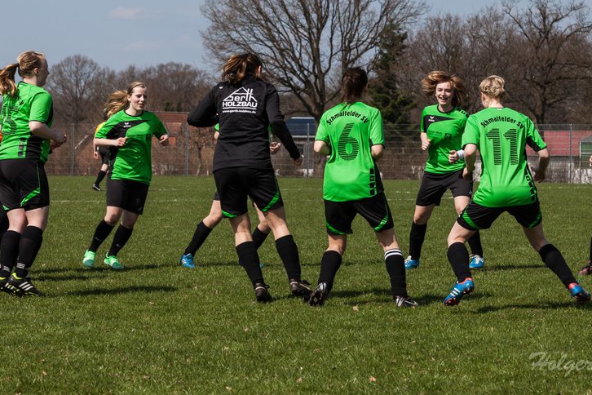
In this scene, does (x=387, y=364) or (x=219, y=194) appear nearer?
(x=387, y=364)

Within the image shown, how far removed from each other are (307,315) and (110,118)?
278 inches

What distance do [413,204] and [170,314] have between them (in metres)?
30.2

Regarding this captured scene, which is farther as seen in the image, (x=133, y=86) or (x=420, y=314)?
(x=133, y=86)

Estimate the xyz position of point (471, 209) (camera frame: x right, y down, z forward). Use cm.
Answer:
(128, 9, 1544)

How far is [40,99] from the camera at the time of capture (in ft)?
54.6

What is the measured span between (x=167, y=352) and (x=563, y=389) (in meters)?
2.96

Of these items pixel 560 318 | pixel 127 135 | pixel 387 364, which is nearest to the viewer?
pixel 387 364

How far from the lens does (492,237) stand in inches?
1094

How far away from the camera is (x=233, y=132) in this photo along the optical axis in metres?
15.9

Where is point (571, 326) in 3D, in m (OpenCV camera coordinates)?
(1.86, 0.87, 14.33)

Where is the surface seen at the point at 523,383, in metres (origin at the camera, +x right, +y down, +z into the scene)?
(1.18, 0.96, 11.02)

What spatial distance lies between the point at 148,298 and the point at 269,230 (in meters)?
4.26

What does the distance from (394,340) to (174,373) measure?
7.29 feet

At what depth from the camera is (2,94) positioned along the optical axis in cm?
1683

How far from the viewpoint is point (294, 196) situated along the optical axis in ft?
170

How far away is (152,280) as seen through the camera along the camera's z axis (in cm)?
1972

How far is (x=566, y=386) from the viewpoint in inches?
427

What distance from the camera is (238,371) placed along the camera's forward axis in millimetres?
11639

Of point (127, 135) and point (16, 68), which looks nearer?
point (16, 68)

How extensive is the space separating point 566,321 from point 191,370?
391cm

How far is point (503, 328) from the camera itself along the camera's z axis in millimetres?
14246

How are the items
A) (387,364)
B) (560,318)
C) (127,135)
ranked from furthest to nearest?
(127,135) > (560,318) > (387,364)
